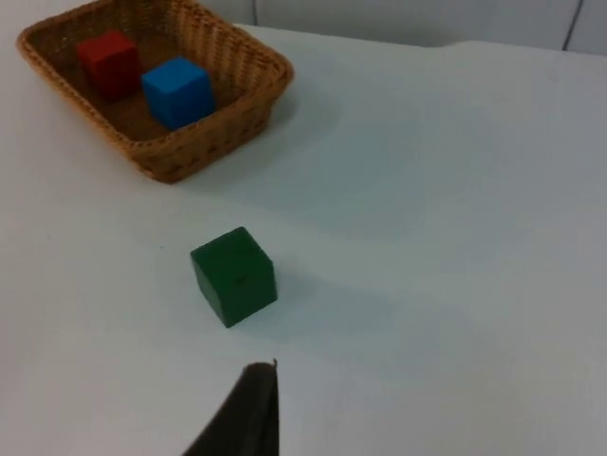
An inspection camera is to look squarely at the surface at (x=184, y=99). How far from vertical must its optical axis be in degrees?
88
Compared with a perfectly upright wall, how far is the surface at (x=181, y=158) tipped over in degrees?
18
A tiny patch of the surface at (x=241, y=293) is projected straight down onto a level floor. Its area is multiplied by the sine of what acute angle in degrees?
1
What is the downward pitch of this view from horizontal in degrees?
48
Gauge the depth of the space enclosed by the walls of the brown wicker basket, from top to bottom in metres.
0.057
